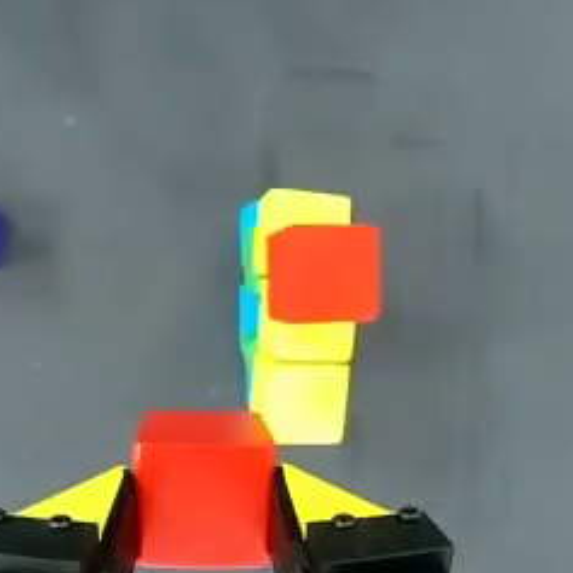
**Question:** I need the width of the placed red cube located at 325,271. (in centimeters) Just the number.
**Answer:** 3.6

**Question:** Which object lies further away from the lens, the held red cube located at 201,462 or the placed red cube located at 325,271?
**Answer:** placed red cube

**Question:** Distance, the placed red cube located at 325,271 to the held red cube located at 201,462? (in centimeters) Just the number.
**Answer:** 7.4

